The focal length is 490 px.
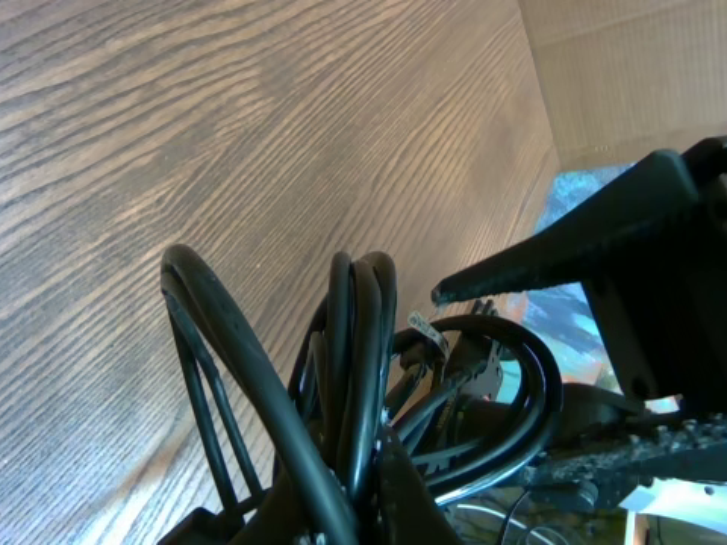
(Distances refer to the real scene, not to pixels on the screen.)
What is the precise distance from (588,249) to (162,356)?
20.9cm

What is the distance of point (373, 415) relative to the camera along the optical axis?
83 millimetres

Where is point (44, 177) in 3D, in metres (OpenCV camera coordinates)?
(-0.140, -0.042, 0.214)

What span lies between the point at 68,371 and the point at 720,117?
0.85m

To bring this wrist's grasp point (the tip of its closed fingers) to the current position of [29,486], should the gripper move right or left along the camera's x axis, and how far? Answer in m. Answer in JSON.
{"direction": "left", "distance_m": 0.139}

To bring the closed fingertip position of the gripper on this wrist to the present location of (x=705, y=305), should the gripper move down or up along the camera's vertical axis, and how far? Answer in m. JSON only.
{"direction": "up", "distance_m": 0.024}

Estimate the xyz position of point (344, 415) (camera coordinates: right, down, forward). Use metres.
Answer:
(-0.003, 0.024, 0.084)

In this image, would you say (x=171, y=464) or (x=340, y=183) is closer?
(x=171, y=464)

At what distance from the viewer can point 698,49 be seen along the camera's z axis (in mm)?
667

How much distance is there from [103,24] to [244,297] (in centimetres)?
15.9

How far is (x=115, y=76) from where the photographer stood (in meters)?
0.24

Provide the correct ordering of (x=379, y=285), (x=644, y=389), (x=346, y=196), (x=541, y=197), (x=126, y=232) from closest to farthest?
(x=379, y=285) → (x=644, y=389) → (x=126, y=232) → (x=346, y=196) → (x=541, y=197)

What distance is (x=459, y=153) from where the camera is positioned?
53.4 centimetres

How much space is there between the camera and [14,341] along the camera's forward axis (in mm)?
203

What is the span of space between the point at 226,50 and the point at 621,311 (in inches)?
10.15

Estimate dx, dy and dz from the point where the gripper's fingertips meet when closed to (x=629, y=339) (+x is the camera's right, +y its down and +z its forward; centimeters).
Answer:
(9.5, -1.0, 7.8)

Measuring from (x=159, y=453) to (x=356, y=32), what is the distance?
1.106 feet

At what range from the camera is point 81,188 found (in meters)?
0.23

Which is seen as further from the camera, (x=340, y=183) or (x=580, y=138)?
(x=580, y=138)

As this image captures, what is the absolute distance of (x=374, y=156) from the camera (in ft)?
1.35

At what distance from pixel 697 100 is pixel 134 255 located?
0.79 m

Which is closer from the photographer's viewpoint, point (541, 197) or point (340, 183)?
point (340, 183)

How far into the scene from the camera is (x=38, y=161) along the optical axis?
0.697 ft

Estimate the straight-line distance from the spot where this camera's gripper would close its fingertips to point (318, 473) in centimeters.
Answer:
2.8

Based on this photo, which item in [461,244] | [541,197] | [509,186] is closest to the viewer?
[461,244]

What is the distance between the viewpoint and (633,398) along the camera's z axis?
0.18m

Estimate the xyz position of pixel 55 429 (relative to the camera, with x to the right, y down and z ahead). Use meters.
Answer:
(-0.135, 0.069, 0.213)
